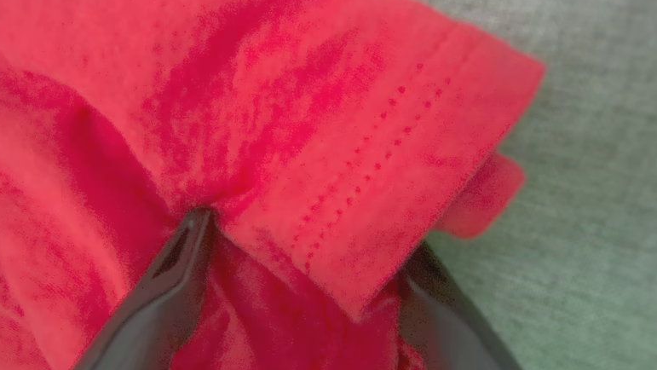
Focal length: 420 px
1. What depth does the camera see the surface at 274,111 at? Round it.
Somewhere near 0.09 m.
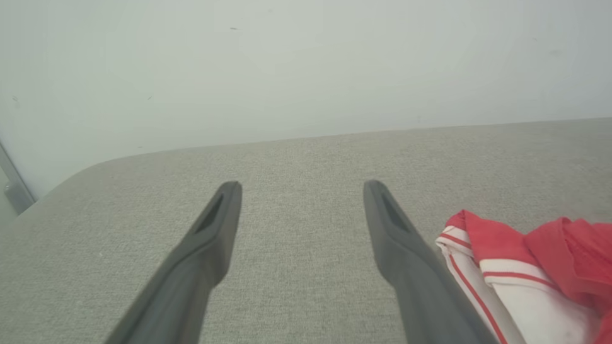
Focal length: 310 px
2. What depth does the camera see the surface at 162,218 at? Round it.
Somewhere near 0.34 m.
